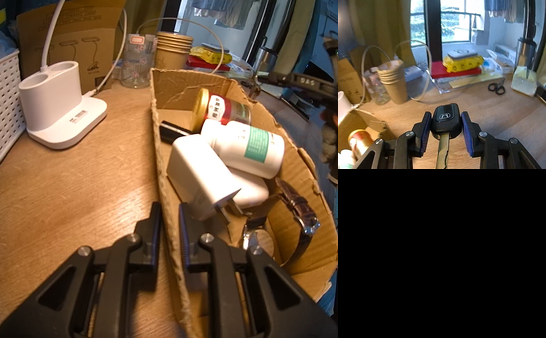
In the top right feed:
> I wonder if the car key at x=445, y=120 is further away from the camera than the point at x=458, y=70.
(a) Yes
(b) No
b
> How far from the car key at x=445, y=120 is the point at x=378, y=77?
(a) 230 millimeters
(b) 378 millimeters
a
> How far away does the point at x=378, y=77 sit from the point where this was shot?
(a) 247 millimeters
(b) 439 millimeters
a
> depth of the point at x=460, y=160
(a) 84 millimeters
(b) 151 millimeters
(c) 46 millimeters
b
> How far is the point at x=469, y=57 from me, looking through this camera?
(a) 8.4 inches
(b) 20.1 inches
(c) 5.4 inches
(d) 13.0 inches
d
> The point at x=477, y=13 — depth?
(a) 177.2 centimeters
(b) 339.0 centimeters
a
